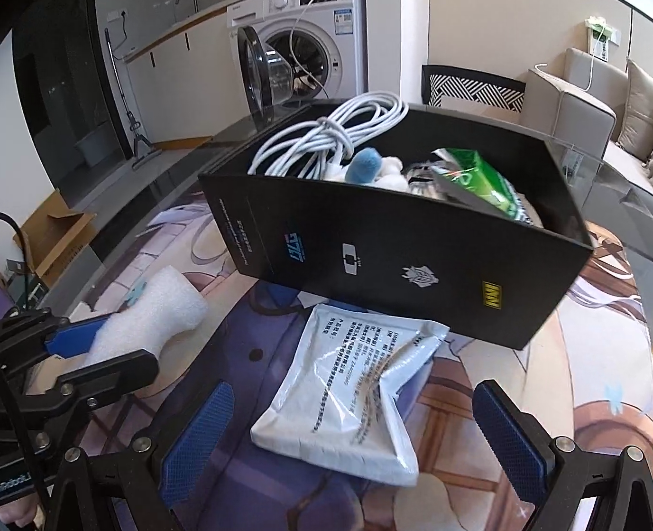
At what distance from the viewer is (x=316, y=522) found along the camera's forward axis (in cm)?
8.2

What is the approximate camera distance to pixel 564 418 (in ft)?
0.298

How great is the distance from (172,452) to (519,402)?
0.470ft

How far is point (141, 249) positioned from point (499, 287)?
271 millimetres

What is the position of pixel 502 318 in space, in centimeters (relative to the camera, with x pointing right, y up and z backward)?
(8.0, -2.2, -11.3)

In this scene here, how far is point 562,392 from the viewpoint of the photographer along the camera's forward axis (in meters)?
0.101

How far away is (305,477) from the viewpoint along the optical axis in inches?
3.81

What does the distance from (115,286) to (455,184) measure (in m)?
0.253

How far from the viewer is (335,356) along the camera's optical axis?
12.7 cm

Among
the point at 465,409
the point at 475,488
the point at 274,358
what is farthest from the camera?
the point at 274,358

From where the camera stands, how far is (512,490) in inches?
2.97

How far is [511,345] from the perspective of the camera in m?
0.122

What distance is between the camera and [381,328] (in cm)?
13.4

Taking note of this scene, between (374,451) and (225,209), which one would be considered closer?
(374,451)

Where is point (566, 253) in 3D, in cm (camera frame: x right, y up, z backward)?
(8.5, 0.8, -7.8)

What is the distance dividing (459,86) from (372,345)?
61.94 inches

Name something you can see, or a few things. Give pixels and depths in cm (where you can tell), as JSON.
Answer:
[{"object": "cardboard box", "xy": [55, 238]}, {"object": "green packet", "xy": [477, 182], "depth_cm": 10.8}, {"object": "foam", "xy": [149, 315], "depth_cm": 12.4}, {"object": "black box", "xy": [387, 258], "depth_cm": 12.0}, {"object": "white cable coil", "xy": [329, 135]}, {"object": "white plastic pouch", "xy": [353, 391], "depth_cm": 11.7}]

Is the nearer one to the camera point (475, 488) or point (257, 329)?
point (475, 488)
